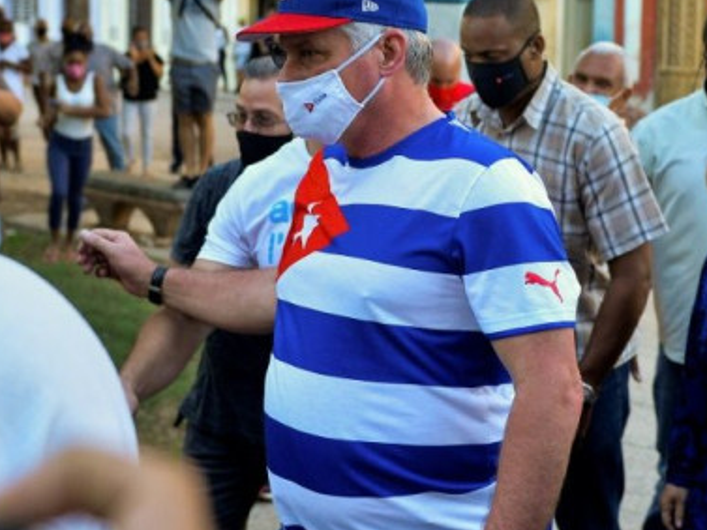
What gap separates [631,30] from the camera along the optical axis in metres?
26.6

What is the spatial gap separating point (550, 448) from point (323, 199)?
715mm

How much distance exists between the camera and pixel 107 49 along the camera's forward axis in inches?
690

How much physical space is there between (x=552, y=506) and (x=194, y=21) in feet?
43.3

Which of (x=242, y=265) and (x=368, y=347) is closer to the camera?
(x=368, y=347)

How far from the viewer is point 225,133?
2474 centimetres

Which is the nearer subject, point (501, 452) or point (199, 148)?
point (501, 452)

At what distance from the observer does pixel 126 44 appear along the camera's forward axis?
38.7m

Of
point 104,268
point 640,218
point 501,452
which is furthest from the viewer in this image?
point 640,218

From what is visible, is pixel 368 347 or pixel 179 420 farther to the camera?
pixel 179 420

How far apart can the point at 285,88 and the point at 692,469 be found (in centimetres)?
159

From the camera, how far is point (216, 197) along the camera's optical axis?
509 cm

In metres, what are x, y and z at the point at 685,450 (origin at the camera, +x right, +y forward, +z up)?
(0.86, 4.47, -0.48)

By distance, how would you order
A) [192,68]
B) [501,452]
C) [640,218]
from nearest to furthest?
1. [501,452]
2. [640,218]
3. [192,68]

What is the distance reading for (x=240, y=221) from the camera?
422 cm

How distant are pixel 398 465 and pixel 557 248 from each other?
518 millimetres

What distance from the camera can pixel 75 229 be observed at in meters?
13.7

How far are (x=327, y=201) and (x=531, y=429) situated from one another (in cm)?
66

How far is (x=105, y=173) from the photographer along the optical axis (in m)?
14.3

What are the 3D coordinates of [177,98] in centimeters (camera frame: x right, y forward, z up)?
(-165, 1615, 156)

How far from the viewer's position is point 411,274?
10.9 feet

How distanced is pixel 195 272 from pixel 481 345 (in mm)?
989

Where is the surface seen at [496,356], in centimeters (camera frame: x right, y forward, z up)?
(28, 339, -18)
